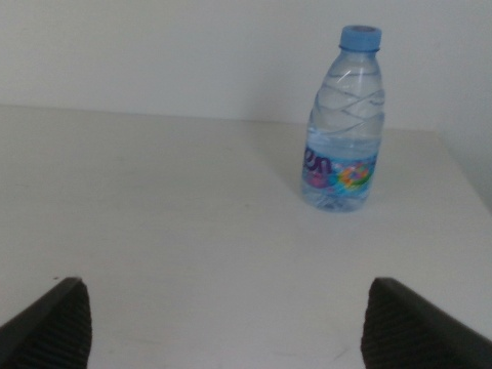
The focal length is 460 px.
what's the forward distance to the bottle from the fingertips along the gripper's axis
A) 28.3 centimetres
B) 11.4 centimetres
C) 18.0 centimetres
A)
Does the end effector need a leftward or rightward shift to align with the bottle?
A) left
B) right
B)
